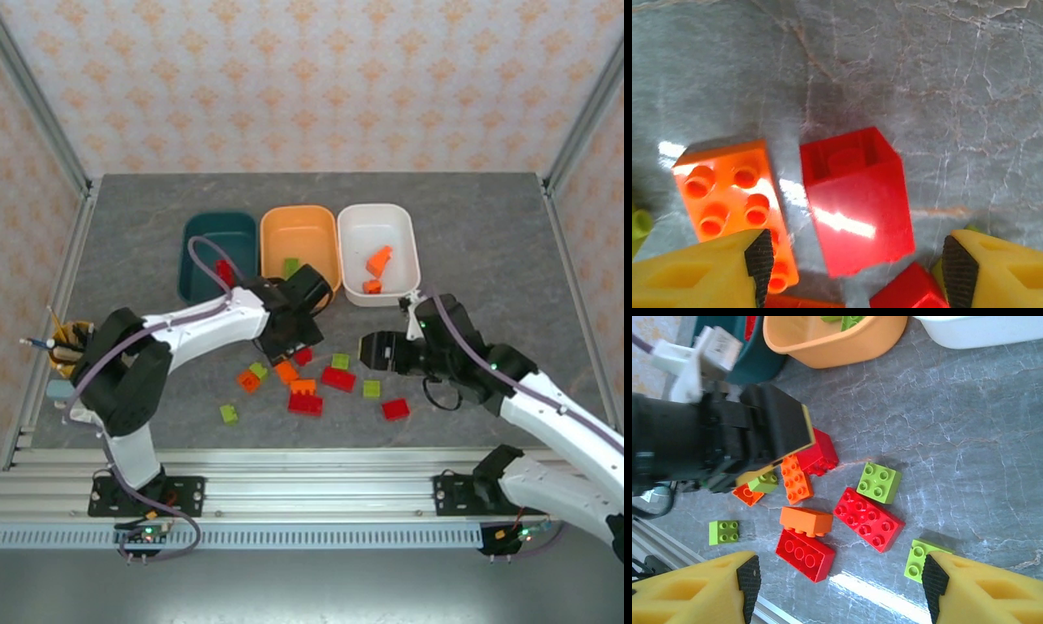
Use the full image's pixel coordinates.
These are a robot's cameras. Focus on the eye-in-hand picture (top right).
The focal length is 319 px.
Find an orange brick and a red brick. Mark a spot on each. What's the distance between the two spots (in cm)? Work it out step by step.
Orange brick: pixel (732, 199), depth ≈ 11.5 cm
Red brick: pixel (857, 203), depth ≈ 9.9 cm
Gap in the image plane ≈ 4.5 cm
Depth gap = 11.5 - 9.9 = 1.6 cm
Distance = sqrt(gap in the image plane^2 + depth gap^2) = sqrt(4.5^2 + 1.6^2) = 4.8 cm
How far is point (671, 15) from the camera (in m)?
0.10
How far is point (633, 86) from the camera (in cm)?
10.5
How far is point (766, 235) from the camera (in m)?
0.09
